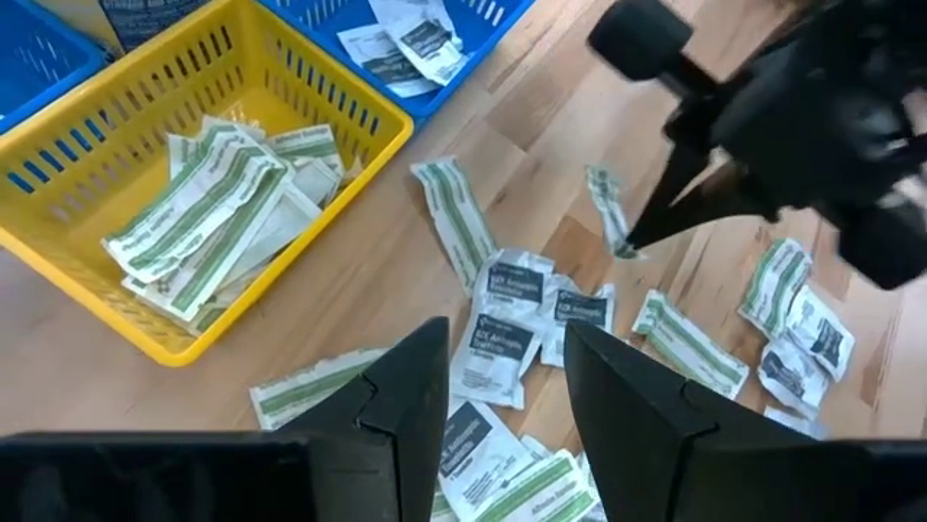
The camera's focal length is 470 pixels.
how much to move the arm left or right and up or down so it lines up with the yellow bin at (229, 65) left: 5.4 inches and up: 2.8 inches
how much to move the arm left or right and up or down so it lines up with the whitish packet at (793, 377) right: 8.4 inches and down: 5.0 inches
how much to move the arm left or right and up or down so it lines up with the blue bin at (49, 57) left: 8.2 inches and up: 2.8 inches
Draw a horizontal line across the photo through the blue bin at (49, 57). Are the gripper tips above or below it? below
